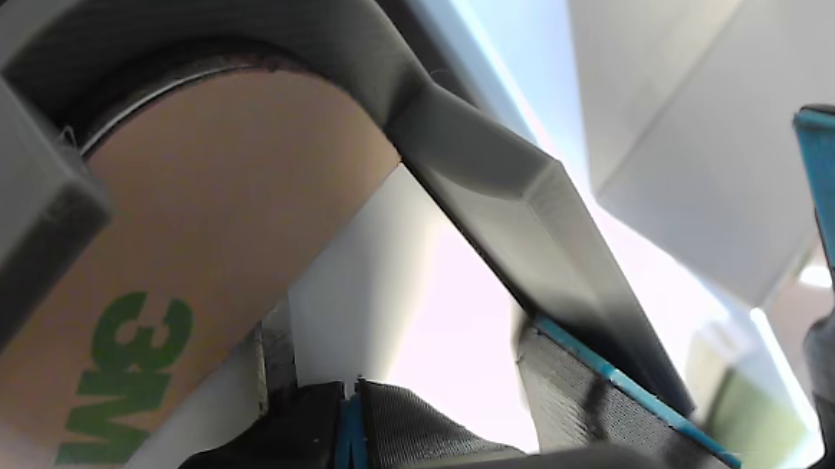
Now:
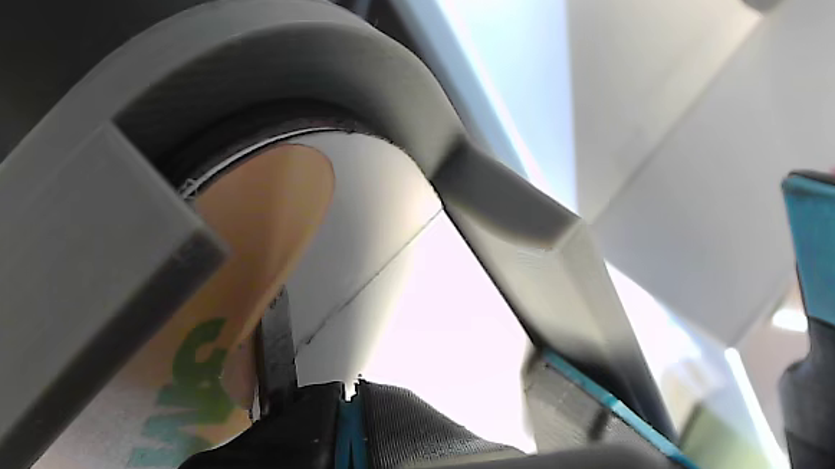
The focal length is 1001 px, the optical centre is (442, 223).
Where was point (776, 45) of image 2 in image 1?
out of view
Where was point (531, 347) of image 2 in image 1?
[520, 312]
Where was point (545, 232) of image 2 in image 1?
[515, 177]
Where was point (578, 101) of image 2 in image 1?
[580, 54]
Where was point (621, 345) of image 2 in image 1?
[617, 304]
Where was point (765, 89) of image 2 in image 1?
[778, 35]
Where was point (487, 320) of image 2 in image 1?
[467, 283]
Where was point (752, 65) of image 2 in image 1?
[763, 11]
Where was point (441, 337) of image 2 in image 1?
[413, 305]
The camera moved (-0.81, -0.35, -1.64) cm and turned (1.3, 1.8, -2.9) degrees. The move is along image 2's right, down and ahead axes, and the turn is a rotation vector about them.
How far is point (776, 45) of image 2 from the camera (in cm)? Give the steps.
Same point in image 1: out of view, so can't triangulate
Estimated depth ~ 34.5 cm
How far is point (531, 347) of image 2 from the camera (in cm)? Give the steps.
Same point in image 1: (520, 312)
Lens distortion: small
Corrected for the turn = (520, 312) rotated by (-1.3, -1.8, 2.9) degrees = (483, 338)
Parallax in x = 483 - 531 = -48 px
Pixels from centre = 483 - 442 = 41 px
Depth = (focal length * move right - pixels from centre * move ahead) / parallax = (1001 * (-0.81) - 41 * (-1.64)) / (-48) = (-810.81 - (-67.24)) / (-48) = -743.57 / (-48) = 15.5 cm
